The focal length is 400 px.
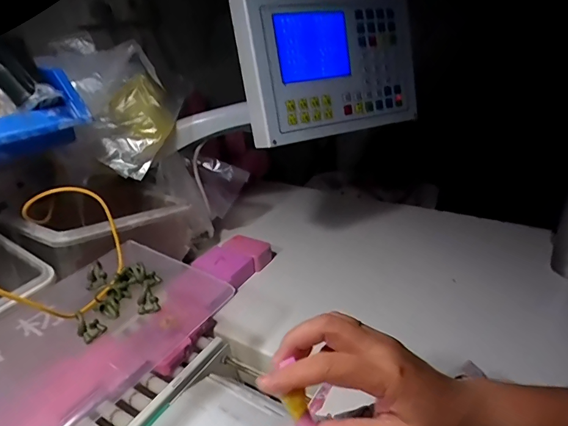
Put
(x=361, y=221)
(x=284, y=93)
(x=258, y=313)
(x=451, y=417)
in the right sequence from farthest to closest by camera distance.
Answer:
(x=361, y=221), (x=258, y=313), (x=284, y=93), (x=451, y=417)

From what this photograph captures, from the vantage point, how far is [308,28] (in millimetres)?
480

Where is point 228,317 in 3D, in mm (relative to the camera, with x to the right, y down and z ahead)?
(-71, 134, 513)

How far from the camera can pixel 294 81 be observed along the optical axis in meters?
0.481

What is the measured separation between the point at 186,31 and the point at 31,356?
83.9cm

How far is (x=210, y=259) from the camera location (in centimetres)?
58.6

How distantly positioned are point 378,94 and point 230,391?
1.351 feet

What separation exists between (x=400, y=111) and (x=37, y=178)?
0.508 metres

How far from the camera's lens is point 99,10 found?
831 millimetres

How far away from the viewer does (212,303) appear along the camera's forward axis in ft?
1.459

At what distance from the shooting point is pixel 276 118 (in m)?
0.482

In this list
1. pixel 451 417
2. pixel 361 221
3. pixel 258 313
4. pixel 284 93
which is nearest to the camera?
pixel 451 417

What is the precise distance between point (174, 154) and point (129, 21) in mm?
483

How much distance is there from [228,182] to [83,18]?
512 millimetres

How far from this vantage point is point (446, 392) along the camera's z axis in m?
0.262

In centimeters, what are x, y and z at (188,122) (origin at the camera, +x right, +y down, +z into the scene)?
(-14.5, -13.8, 60.5)

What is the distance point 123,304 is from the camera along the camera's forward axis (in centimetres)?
39.2

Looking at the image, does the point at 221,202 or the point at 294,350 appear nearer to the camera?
the point at 294,350

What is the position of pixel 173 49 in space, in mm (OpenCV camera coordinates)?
(-285, -422, 1025)

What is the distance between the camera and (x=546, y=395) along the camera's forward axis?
0.916 feet

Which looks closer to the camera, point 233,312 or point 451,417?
point 451,417

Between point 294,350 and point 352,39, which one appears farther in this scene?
point 352,39

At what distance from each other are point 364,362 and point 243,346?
9.98 inches
